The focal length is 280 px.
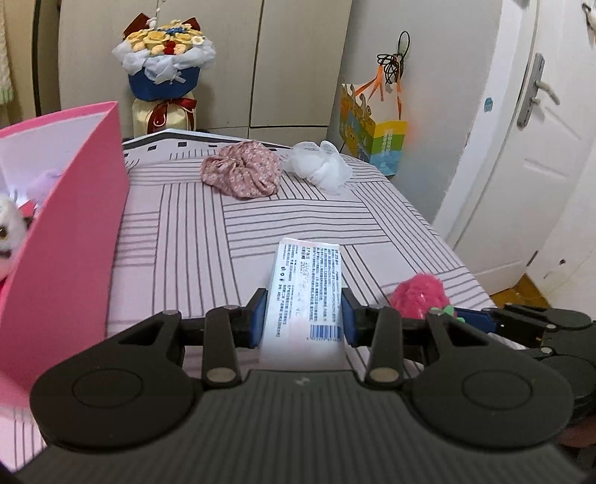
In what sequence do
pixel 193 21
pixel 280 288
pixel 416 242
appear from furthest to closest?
pixel 193 21 > pixel 416 242 > pixel 280 288

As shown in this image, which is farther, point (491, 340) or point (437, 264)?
point (437, 264)

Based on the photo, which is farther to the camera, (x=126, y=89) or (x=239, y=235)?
(x=126, y=89)

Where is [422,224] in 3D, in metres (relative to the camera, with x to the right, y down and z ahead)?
(0.166, -0.007, 0.352)

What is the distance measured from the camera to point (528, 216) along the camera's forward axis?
809 mm

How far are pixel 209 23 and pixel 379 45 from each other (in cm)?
57.2

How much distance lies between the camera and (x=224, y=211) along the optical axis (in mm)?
300

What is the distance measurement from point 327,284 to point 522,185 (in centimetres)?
89.6

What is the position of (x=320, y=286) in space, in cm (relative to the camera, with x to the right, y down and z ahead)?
(1.1, 3.1, 15.0)

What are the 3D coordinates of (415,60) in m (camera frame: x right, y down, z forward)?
(0.327, -0.482, 0.637)

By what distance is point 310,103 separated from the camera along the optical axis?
1.03 m

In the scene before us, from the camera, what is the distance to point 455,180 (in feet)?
1.98

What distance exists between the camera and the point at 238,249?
0.855 feet

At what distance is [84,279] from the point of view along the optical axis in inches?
5.45

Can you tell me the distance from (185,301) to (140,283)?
1.79 inches

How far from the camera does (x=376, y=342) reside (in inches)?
3.13

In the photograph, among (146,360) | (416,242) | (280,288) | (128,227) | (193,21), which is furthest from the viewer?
(193,21)

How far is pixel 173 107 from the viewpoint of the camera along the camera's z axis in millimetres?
644

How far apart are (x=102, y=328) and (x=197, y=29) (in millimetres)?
778

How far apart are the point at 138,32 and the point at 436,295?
31.51 inches

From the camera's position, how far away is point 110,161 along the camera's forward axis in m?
0.22

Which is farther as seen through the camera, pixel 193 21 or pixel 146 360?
pixel 193 21

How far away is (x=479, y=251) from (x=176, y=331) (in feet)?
3.30
